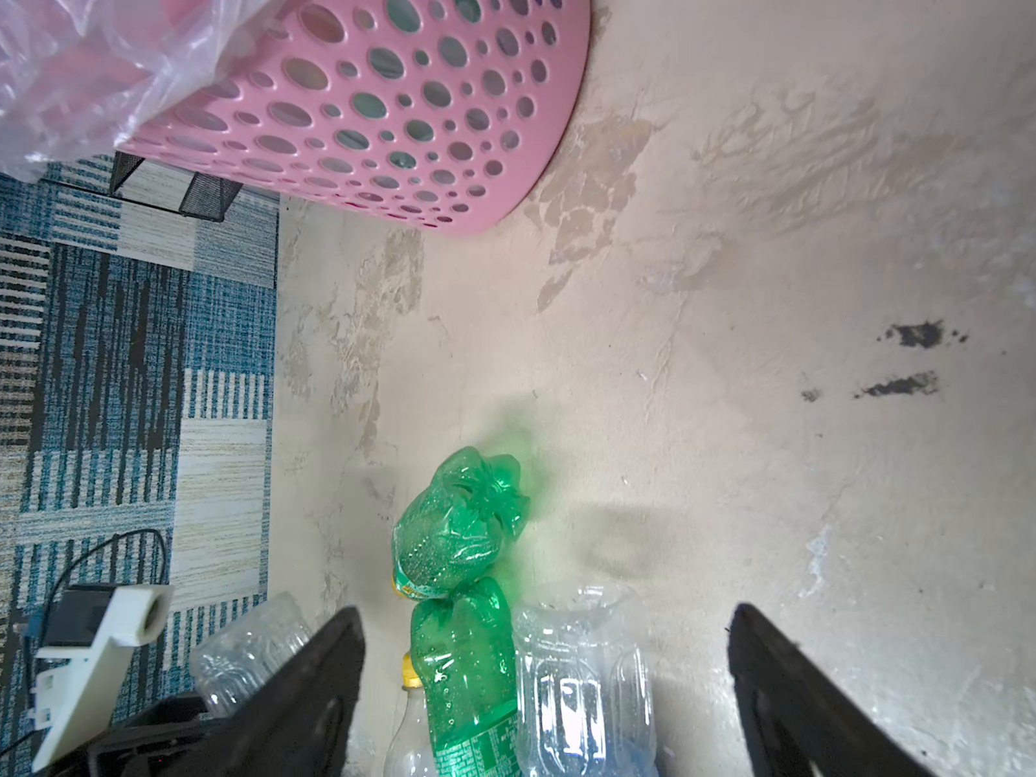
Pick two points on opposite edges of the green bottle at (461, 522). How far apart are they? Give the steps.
Real size: about 10.8 cm
Edges: (406, 595), (511, 457)
Size in pixels = sqrt((511 - 406)^2 + (595 - 457)^2) = 173 px
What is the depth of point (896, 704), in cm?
15.2
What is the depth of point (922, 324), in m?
0.154
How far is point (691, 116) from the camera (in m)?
0.219
